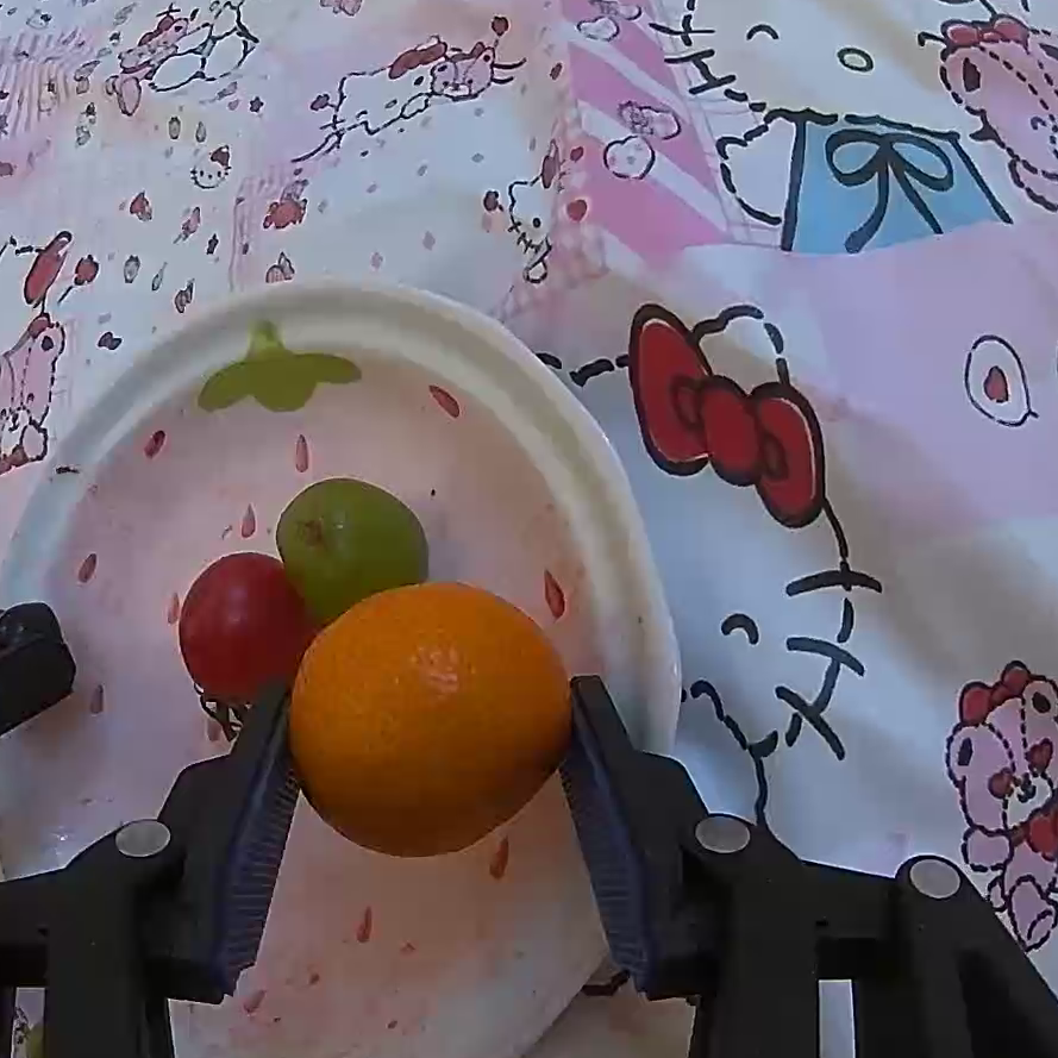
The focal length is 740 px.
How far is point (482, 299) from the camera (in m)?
0.162
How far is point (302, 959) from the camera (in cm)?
14.9
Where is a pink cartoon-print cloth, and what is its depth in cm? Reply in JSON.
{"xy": [922, 121], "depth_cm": 11.5}
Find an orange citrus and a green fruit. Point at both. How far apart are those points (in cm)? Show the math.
Orange citrus: at (427, 696), depth ≈ 9.6 cm
Green fruit: at (348, 534), depth ≈ 14.8 cm
Difference in the image plane ≈ 2.6 cm
Depth difference = 14.8 − 9.6 = 5.2 cm
Total distance = √(difference in the image plane² + depth difference²) = √(2.6² + 5.2²) = 5.8 cm
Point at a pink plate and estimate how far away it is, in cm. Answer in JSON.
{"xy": [400, 981], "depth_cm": 13.4}
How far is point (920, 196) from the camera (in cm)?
11.3
